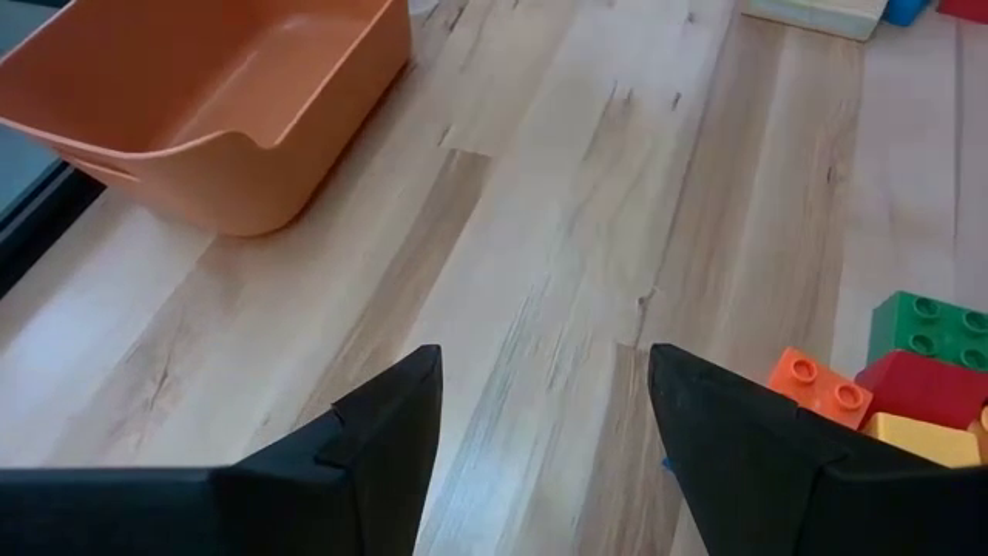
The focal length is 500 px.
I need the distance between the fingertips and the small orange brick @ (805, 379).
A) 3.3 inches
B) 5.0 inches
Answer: B
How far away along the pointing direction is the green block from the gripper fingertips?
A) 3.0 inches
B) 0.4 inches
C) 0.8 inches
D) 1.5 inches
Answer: A
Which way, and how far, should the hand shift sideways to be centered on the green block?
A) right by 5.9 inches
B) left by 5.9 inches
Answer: A
